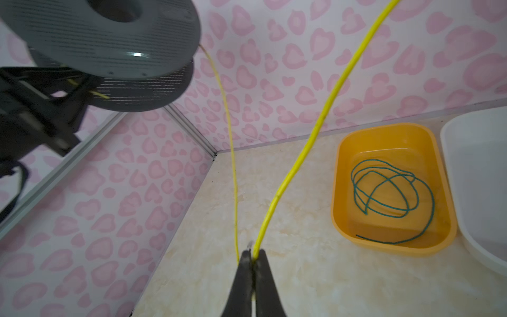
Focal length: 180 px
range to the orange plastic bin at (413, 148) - 14.8 inches
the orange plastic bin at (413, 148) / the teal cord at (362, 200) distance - 5.8 inches
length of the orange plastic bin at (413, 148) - 9.7 inches
